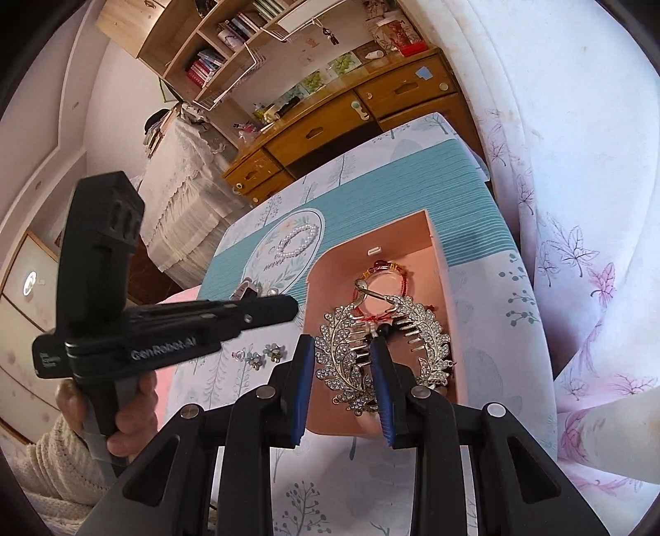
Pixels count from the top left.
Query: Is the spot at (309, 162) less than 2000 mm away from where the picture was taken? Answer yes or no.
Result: yes
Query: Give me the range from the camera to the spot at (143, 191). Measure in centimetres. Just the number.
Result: 147.2
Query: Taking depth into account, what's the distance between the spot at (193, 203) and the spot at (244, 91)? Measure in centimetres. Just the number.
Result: 80.8
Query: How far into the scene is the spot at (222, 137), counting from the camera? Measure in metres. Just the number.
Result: 1.234
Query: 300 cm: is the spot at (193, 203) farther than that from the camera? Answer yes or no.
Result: no
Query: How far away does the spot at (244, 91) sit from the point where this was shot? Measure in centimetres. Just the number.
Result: 118.8
